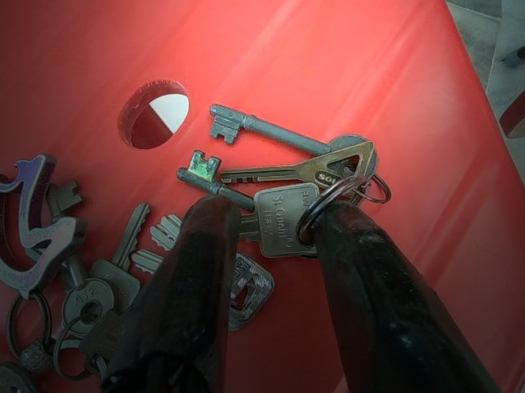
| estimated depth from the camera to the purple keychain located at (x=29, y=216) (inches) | 5 |
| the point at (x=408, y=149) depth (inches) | 5 |
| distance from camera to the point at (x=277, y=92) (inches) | 5 |
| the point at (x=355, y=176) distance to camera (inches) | 4 |
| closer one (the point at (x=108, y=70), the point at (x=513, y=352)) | point at (x=513, y=352) |
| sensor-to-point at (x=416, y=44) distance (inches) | 5 |
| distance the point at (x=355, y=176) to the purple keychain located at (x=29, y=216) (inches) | 5 |
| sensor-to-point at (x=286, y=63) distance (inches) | 5 |
